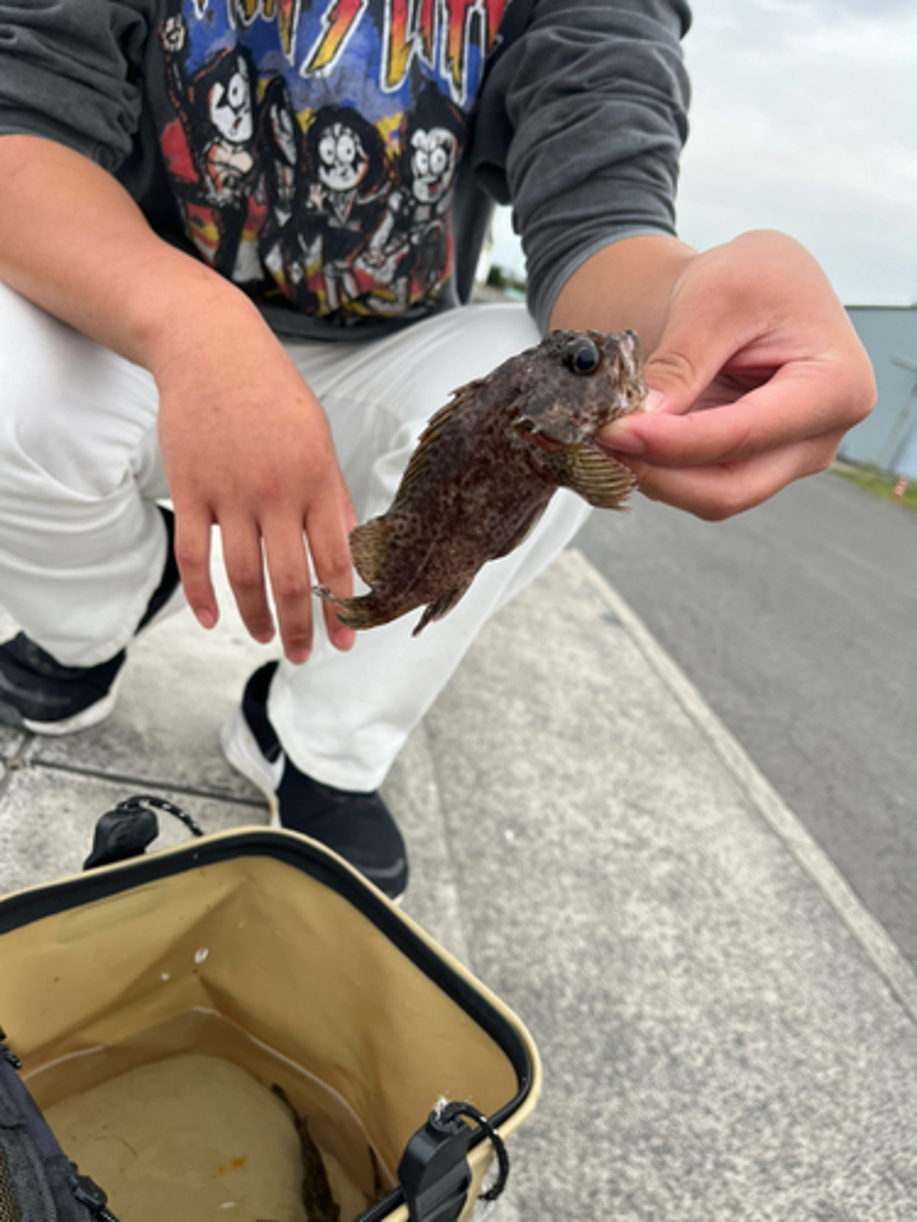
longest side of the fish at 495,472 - 16.9cm.
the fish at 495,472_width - 6.0cm.
